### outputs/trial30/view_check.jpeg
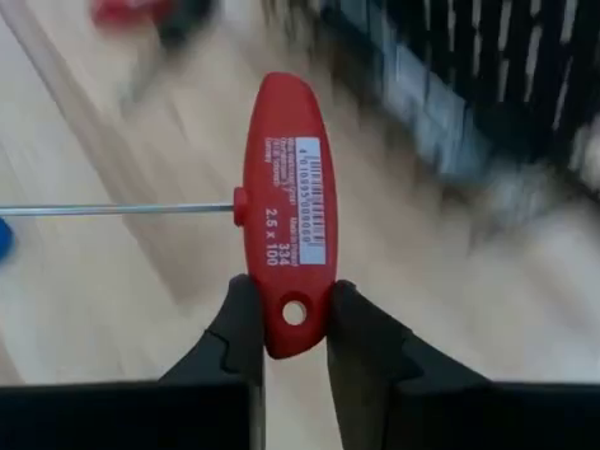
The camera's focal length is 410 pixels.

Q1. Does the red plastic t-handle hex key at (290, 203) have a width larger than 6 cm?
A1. Nope.

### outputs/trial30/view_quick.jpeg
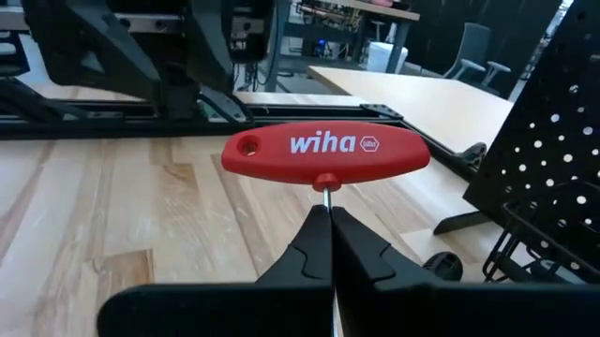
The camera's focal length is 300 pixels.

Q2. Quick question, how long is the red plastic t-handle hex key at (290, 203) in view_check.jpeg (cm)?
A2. 7.2

